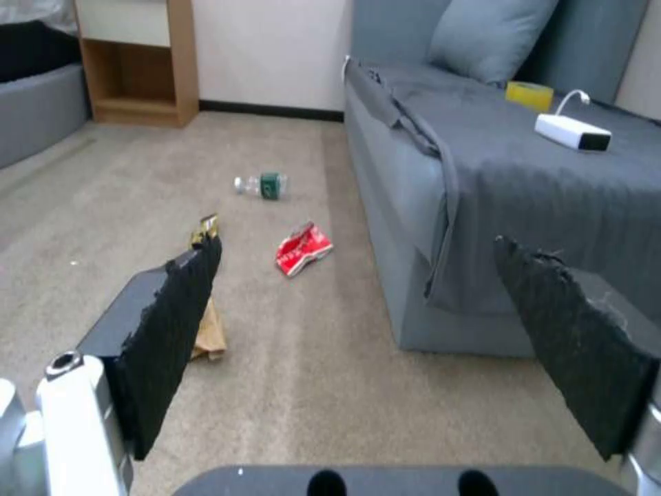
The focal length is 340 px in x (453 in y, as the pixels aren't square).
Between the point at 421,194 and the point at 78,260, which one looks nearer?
the point at 421,194

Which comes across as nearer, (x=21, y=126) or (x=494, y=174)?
(x=494, y=174)

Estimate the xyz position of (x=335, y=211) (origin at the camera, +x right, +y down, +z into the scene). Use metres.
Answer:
(0.015, -0.092, 1.114)

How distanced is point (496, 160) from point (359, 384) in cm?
36.2

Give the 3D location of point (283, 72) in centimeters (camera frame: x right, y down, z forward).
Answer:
(-26.9, -74.1, 187.4)

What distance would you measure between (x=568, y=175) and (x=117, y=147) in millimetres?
1538

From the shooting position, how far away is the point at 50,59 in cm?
136.8

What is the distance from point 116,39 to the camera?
146.6 cm

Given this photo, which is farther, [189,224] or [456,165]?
[189,224]

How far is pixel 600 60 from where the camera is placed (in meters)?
1.01

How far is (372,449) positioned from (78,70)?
1.74m

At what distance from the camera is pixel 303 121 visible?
1911mm

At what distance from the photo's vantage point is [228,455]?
1.616 ft

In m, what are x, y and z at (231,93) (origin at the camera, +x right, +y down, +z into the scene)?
(-0.569, -0.661, 1.893)

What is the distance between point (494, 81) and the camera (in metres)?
1.12

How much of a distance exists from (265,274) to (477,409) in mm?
510

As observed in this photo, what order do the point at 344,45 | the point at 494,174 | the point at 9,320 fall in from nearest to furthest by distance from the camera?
the point at 494,174 < the point at 9,320 < the point at 344,45

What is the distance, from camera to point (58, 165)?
1.19 metres

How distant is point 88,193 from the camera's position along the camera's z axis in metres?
1.05

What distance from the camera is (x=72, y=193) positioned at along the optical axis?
104.2 cm

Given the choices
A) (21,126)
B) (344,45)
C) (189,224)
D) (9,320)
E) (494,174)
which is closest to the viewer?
(494,174)

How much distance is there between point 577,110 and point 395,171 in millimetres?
641

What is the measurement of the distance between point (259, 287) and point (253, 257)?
0.356ft
